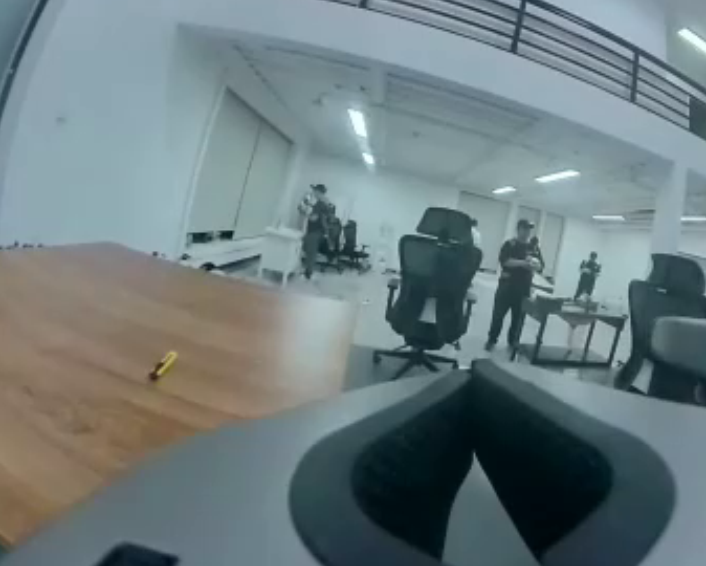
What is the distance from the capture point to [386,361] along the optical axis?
239.9cm

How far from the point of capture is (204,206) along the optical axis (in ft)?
13.23

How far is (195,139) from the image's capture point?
3252mm

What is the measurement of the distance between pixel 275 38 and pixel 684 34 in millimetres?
5940

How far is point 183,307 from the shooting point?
2.615ft

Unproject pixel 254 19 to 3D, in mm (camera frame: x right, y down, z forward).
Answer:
(-984, -2056, 2156)

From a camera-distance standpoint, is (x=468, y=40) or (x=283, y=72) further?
(x=283, y=72)

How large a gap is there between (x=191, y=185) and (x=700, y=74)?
8206 mm

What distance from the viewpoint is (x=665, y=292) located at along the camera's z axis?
3.400ft

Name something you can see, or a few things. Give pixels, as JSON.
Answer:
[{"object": "knife", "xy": [162, 365]}]

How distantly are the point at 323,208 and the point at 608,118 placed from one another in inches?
161.61

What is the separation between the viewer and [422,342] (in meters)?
1.91

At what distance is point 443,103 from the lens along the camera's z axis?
300.1 centimetres

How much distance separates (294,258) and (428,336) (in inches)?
137.38

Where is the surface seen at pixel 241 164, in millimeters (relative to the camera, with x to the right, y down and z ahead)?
(-1696, -1644, 4589)

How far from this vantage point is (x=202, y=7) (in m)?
2.18

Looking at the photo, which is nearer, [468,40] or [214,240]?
[468,40]
